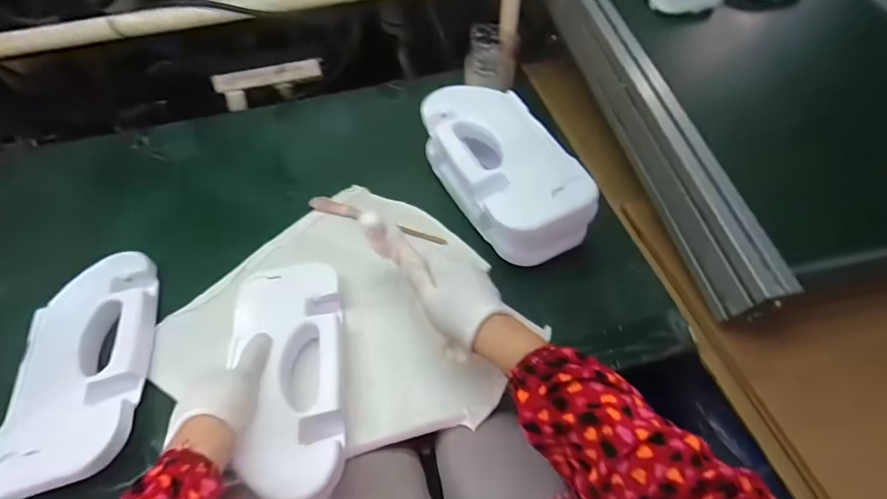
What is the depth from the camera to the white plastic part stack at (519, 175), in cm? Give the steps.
Edge pixels: (436, 89), (573, 247)
Real span across the view ~ 27.5 cm
Span in pixels = sqrt((573 - 436)**2 + (247 - 89)**2) = 209 px
Focal length ~ 420 px
Depth = focal length * real span / span in pixels = 420 * 27.5 / 209 = 55.3 cm
